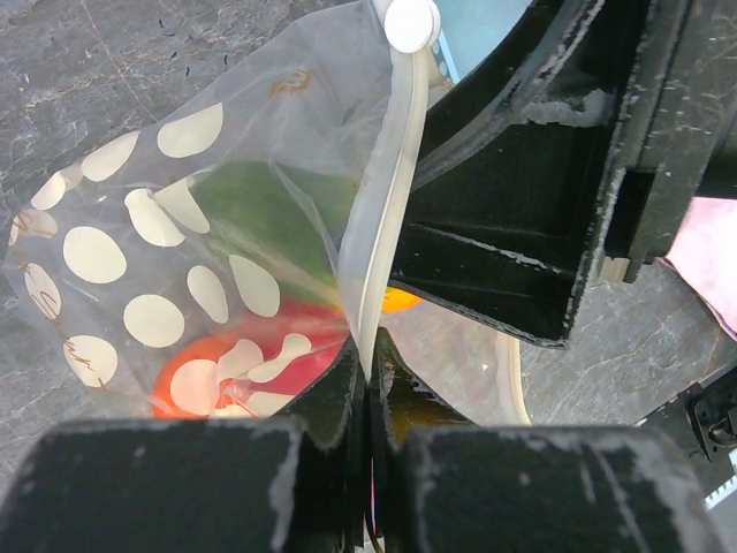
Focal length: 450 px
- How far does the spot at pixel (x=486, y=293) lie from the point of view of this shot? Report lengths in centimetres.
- 13.0 centimeters
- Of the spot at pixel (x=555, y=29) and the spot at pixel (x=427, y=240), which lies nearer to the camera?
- the spot at pixel (x=555, y=29)
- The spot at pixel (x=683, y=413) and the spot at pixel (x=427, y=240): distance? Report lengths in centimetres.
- 46.3 centimeters
